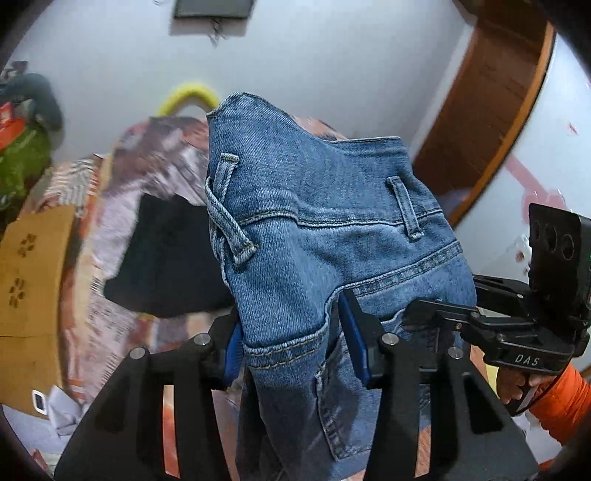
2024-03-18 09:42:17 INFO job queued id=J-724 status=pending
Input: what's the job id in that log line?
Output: J-724
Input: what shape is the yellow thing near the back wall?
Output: it's curved like an arch.
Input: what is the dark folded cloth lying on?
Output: it's lying on a patterned, multicolored fabric that looks like a bedspread.
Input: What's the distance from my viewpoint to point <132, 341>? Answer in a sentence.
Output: It's about 246 mm away.
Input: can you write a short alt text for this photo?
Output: black robotic grippers hold up a pair of blue jeans in a room with a patterned bedspread.
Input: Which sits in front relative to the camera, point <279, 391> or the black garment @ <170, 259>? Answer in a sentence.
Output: It's point <279, 391>.
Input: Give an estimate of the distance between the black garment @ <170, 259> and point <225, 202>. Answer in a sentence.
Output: My estimate is 326 mm.
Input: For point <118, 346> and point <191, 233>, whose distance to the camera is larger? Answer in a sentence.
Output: Point <191, 233> lies farther out.
